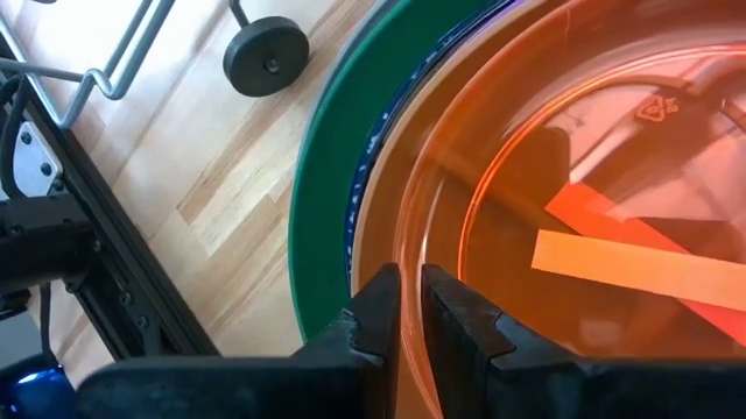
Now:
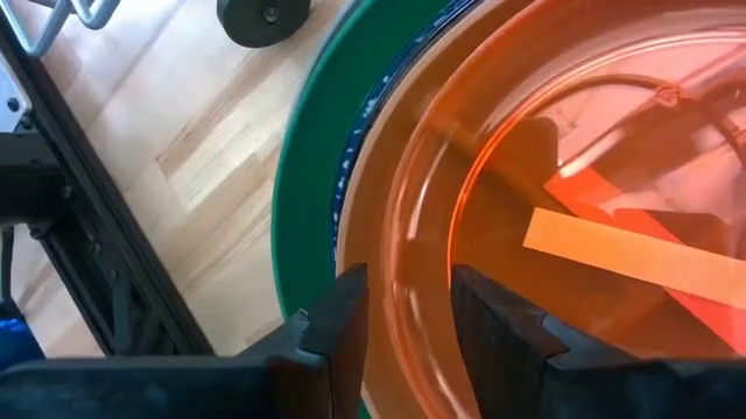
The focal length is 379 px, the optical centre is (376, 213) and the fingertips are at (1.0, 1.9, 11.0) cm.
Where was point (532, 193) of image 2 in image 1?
[534, 215]
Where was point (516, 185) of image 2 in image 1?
[519, 207]
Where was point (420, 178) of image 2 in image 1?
[423, 213]
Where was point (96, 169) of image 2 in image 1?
[122, 222]
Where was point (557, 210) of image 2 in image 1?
[561, 230]
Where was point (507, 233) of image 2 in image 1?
[514, 257]
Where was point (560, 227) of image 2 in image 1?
[565, 247]
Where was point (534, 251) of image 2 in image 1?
[543, 272]
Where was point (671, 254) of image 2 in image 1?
[680, 264]
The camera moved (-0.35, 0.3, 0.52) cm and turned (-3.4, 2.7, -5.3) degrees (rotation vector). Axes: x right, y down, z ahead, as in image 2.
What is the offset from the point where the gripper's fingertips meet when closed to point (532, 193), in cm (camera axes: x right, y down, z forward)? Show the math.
In image 1: (534, 215)
Lens distortion: small
Without the rotation = (534, 215) rotated by (3.4, -2.7, 5.3) degrees = (514, 206)
Shift in x = 514 - 532 = -18 px
Pixels from centre = 514 - 376 = 138 px
Depth = (focal length * move right - pixels from centre * move ahead) / shift = (379 * (-0.35) - 138 * 0.52) / (-18) = (-132.65 - 71.76) / (-18) = -204.41 / (-18) = 11.4 cm
Right of the camera = (x - centre x) * depth / focal length = (532 - 376) * 11.4 / 379 = 4.7 cm
Down from the camera = (y - centre y) * depth / focal length = (193 - 213) * 11.4 / 379 = -0.6 cm
Offset = (right, down, depth) - fingertips = (4.7, -0.6, 11.4) - (1.0, 1.9, 11.0) = (3.7, -2.5, 0.4) cm
Between the fingers? no
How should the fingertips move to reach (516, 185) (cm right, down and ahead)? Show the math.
In image 1: (519, 207)
Lens distortion: small
Without the rotation = (519, 207) rotated by (3.4, -2.7, 5.3) degrees = (500, 197)
Shift in x = 500 - 516 = -16 px
Pixels from centre = 500 - 376 = 124 px
Depth = (focal length * move right - pixels from centre * move ahead) / shift = (379 * (-0.35) - 124 * 0.52) / (-16) = (-132.65 - 64.48) / (-16) = -197.13 / (-16) = 12.3 cm
Right of the camera = (x - centre x) * depth / focal length = (516 - 376) * 12.3 / 379 = 4.5 cm
Down from the camera = (y - centre y) * depth / focal length = (185 - 213) * 12.3 / 379 = -0.9 cm
Offset = (right, down, depth) - fingertips = (4.5, -0.9, 12.3) - (1.0, 1.9, 11.0) = (3.5, -2.8, 1.3) cm
Between the fingers? no
